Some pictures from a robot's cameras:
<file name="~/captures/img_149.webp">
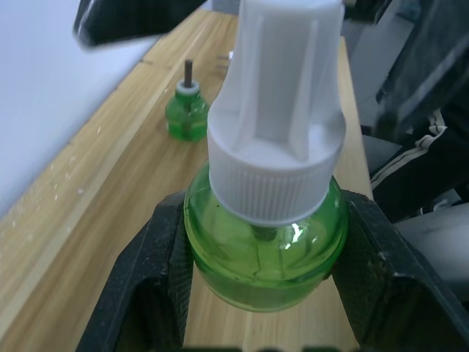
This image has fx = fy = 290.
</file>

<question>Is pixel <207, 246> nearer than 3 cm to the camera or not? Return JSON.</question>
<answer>{"estimate": false}</answer>
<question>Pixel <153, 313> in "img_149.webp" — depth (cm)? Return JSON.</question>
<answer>{"estimate_cm": 6.1}</answer>
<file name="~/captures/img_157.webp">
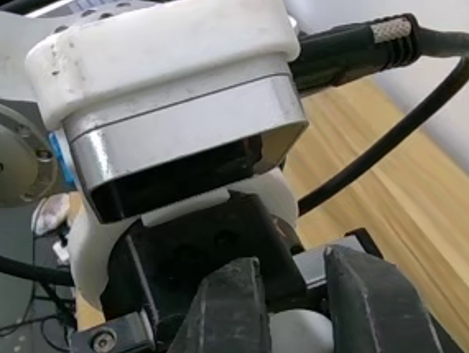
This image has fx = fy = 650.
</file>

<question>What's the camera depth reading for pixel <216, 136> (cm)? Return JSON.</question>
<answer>{"estimate_cm": 10.6}</answer>
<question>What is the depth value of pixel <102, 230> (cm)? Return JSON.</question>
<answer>{"estimate_cm": 15.5}</answer>
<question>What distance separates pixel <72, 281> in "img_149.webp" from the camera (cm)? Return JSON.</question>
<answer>{"estimate_cm": 19.7}</answer>
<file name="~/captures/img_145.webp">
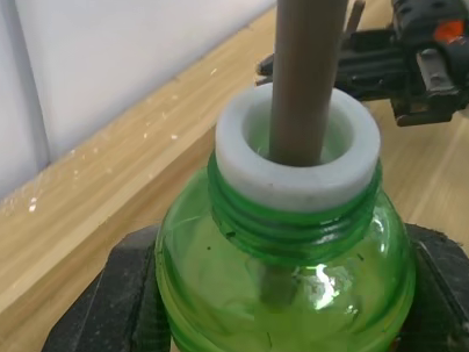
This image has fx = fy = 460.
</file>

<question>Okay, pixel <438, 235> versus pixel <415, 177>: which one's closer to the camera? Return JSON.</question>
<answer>{"estimate": "pixel <438, 235>"}</answer>
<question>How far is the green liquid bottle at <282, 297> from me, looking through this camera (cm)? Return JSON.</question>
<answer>{"estimate_cm": 6.4}</answer>
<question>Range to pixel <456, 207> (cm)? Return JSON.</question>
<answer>{"estimate_cm": 27.4}</answer>
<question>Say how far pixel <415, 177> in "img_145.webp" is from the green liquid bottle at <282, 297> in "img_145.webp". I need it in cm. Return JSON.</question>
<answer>{"estimate_cm": 25.0}</answer>
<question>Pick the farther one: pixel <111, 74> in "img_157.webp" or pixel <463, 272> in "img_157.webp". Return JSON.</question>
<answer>{"estimate": "pixel <463, 272> in \"img_157.webp\""}</answer>
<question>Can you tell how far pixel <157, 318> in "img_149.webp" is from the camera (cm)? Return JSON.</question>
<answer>{"estimate_cm": 6.2}</answer>
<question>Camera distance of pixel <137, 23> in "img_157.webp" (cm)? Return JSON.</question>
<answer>{"estimate_cm": 10.8}</answer>
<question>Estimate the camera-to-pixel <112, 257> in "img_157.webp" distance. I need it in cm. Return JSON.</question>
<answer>{"estimate_cm": 15.6}</answer>
